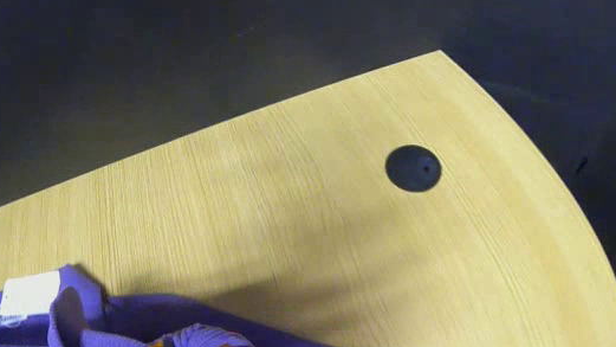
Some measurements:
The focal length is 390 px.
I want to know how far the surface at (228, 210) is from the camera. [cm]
The surface at (228, 210) is at a depth of 34.5 cm.
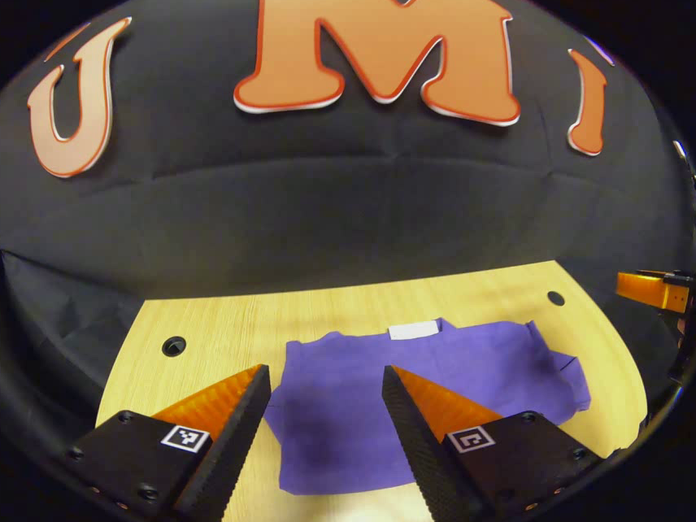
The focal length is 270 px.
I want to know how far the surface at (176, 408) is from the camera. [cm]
The surface at (176, 408) is at a depth of 7.8 cm.
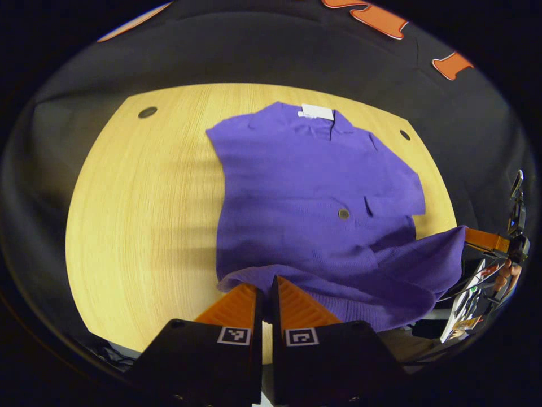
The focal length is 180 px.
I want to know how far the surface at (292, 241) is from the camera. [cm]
The surface at (292, 241) is at a depth of 27.5 cm.
